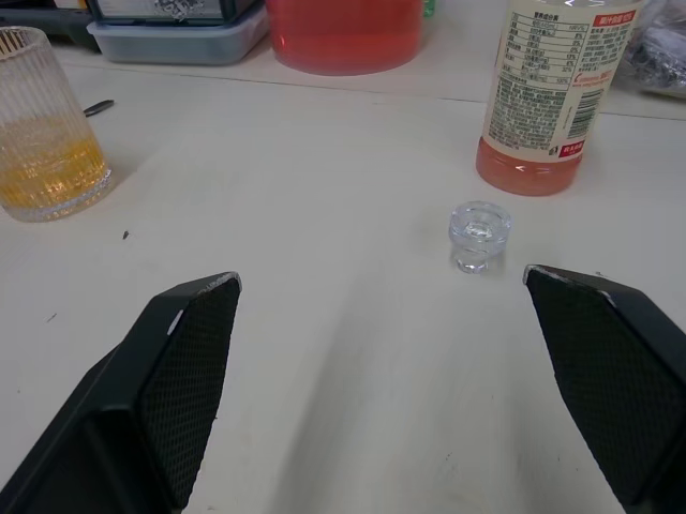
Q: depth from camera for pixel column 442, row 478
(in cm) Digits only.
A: 14.1
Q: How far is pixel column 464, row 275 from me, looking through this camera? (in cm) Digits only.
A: 20.8
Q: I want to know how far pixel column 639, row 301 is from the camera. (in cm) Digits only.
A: 7.2
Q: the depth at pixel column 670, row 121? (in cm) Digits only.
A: 31.0
